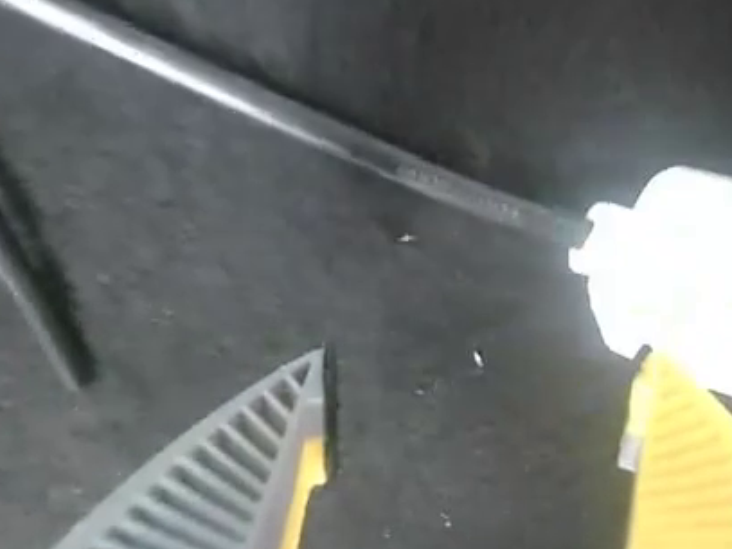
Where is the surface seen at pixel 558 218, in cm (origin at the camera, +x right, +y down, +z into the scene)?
(3.1, -0.9, 13.2)

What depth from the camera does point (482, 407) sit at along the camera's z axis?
15.6 centimetres

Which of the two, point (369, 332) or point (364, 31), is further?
point (369, 332)

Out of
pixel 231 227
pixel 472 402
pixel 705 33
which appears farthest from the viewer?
pixel 472 402

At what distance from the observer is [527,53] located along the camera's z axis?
0.117m

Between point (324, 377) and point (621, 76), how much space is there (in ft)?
0.203

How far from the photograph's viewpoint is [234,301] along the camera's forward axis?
0.470 feet

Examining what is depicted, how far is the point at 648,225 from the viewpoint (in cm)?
13.0

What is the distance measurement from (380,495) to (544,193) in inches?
2.99

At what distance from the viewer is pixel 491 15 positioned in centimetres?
11.4

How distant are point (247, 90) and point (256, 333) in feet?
0.150

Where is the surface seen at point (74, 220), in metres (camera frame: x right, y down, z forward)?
(-0.046, -0.009, 0.134)

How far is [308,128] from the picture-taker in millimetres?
124

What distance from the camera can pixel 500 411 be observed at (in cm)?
15.7

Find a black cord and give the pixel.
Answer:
(312, 128)

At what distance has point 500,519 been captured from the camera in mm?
174

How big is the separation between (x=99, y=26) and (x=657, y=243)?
9.0cm
